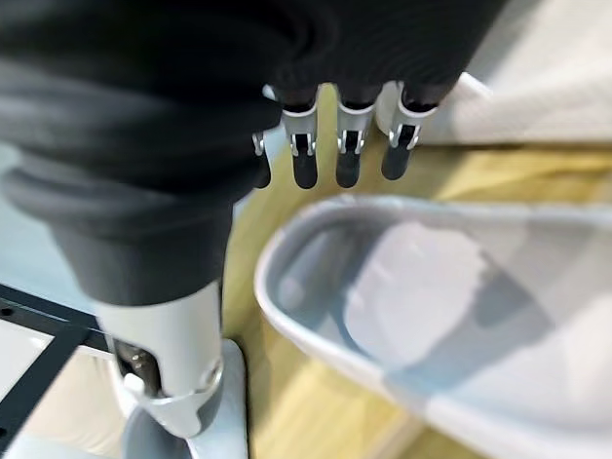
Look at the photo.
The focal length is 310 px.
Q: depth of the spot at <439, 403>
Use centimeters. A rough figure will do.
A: 11 cm.
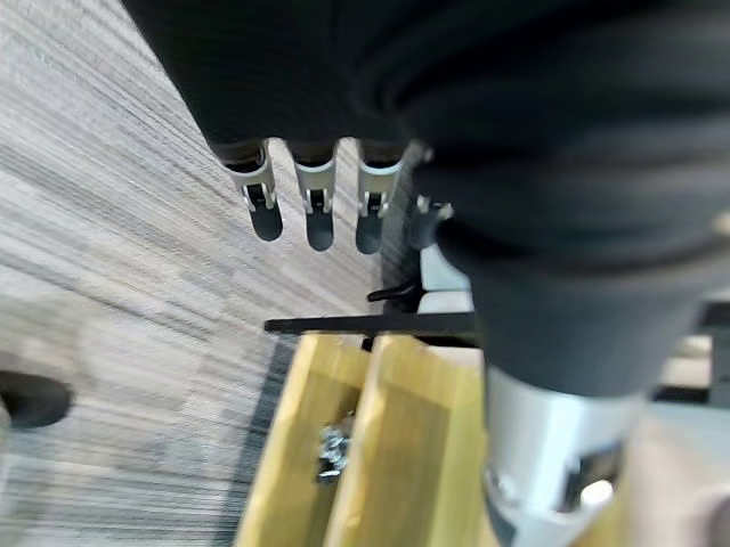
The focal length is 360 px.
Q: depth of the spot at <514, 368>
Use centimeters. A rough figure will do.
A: 7 cm.
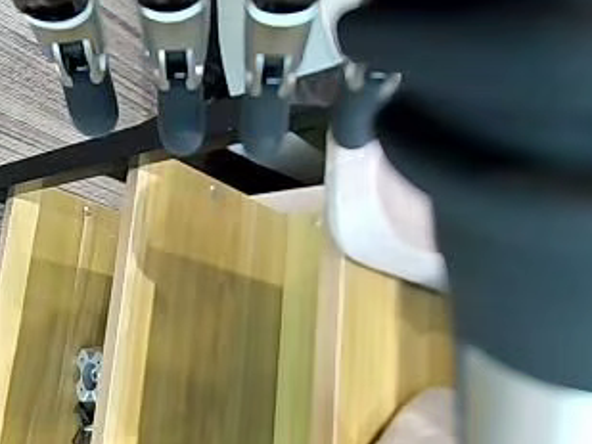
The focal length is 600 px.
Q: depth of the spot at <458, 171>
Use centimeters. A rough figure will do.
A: 6 cm.
